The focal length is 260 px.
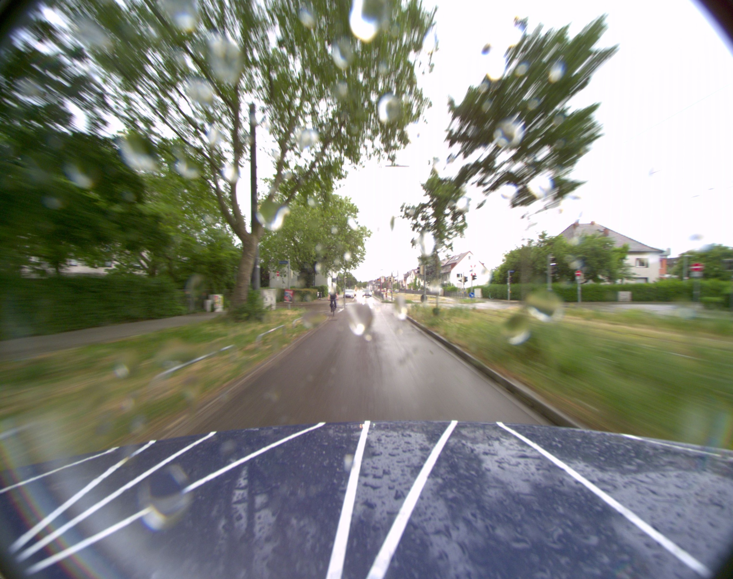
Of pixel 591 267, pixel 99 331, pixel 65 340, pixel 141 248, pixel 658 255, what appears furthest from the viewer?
pixel 658 255

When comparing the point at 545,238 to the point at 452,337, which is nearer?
the point at 452,337

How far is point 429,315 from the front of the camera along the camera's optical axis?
39.1ft

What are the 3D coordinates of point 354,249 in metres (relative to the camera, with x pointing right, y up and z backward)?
(-1.61, 5.25, -31.73)

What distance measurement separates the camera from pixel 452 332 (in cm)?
756

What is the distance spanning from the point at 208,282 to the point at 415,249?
490 inches

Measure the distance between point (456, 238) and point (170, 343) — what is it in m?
11.0

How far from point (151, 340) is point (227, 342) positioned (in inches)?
88.9

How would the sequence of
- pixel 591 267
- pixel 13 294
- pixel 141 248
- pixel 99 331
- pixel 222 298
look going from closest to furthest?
pixel 13 294 → pixel 99 331 → pixel 141 248 → pixel 222 298 → pixel 591 267

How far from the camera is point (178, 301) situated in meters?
12.8

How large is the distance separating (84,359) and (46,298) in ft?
13.5

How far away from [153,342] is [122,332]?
115 inches

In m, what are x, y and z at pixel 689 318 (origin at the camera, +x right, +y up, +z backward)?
(11.96, -0.98, -9.59)

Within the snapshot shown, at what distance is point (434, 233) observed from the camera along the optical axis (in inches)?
443

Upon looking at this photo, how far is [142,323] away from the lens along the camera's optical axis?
10754mm

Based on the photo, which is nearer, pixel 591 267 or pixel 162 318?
pixel 162 318

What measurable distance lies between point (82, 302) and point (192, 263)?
7207mm

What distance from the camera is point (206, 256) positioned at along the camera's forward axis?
51.7ft

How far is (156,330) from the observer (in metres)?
9.20

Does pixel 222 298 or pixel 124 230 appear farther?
pixel 222 298

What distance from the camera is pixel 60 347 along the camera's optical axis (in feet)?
21.6

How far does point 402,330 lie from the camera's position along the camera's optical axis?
9.92m

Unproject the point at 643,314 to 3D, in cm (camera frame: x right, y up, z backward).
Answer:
(1271, -102, -1186)
